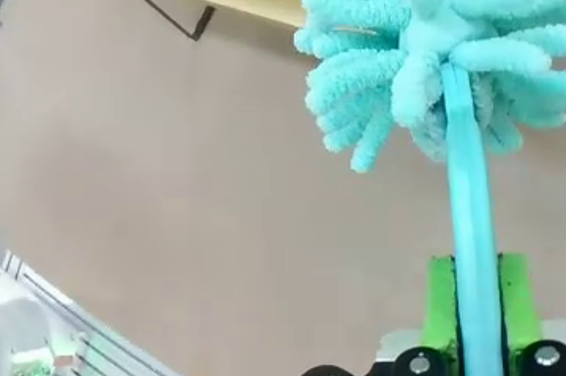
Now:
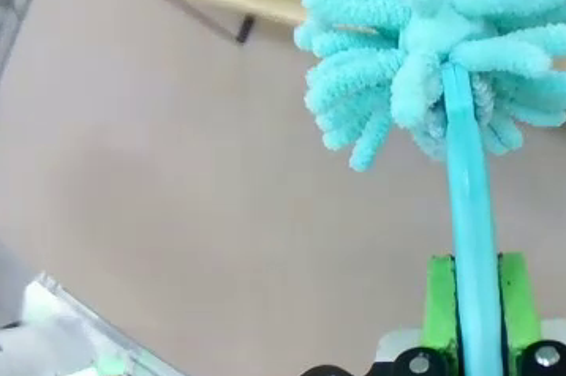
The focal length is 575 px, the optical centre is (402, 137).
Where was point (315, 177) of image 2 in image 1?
[255, 160]
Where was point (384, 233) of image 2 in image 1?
[314, 210]
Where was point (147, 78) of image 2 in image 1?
[112, 70]
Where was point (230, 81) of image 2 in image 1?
[185, 73]
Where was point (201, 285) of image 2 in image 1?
[148, 258]
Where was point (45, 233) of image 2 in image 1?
[10, 211]
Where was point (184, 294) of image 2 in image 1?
[132, 267]
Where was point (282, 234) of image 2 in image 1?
[223, 211]
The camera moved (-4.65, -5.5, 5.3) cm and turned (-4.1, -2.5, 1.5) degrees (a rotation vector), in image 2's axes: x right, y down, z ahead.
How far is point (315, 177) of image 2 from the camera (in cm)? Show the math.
Same point in image 1: (255, 160)
Lens distortion: small
Corrected for the turn = (255, 160) rotated by (4.1, 2.5, -1.5) degrees = (282, 122)
Disparity in y = 122 - 177 = -55 px
Pixels from centre = 122 - 137 = -15 px
Depth = (focal length * move down - pixels from centre * move ahead) / disparity = (575 * (-5.5) - (-15) * 5.3) / (-55) = (-3162.5 - (-79.5)) / (-55) = -3083 / (-55) = 56.1 cm
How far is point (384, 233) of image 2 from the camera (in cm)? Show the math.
Same point in image 1: (314, 210)
Lens distortion: small
Corrected for the turn = (314, 210) rotated by (4.1, 2.5, -1.5) degrees = (341, 170)
Disparity in y = 170 - 233 = -63 px
Pixels from centre = 170 - 137 = 33 px
Depth = (focal length * move down - pixels from centre * move ahead) / disparity = (575 * (-5.5) - 33 * 5.3) / (-63) = (-3162.5 - 174.9) / (-63) = -3337.4 / (-63) = 53.0 cm
